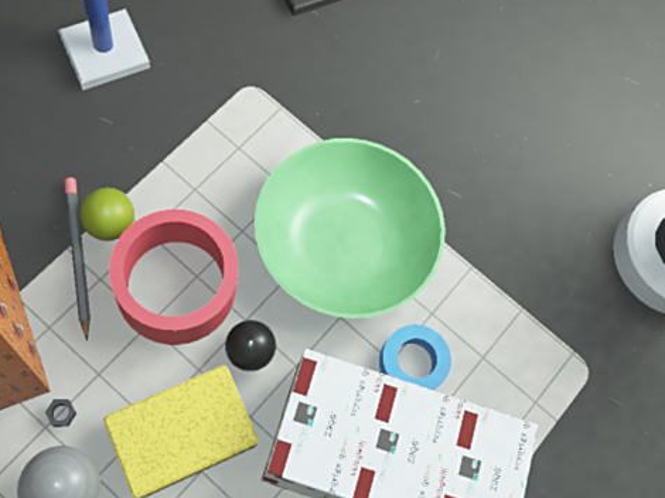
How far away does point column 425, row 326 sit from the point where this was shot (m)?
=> Point column 425, row 326 is at a depth of 0.718 metres.
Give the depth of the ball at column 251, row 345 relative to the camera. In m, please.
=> Looking through the camera, the ball at column 251, row 345 is about 0.673 metres away.
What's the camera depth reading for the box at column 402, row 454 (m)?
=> From the viewpoint of this photo, the box at column 402, row 454 is 0.633 metres away.
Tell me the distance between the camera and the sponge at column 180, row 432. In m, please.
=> Along the camera's viewing axis, the sponge at column 180, row 432 is 0.659 metres out.
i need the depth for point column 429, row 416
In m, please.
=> From the lens, point column 429, row 416 is about 0.645 metres away.
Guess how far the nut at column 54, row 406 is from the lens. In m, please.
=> By my estimate, the nut at column 54, row 406 is 0.669 metres from the camera.
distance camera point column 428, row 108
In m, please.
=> The depth of point column 428, row 108 is 0.808 metres.
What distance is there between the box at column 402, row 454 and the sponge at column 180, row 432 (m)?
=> The distance separating the box at column 402, row 454 and the sponge at column 180, row 432 is roughly 0.163 metres.
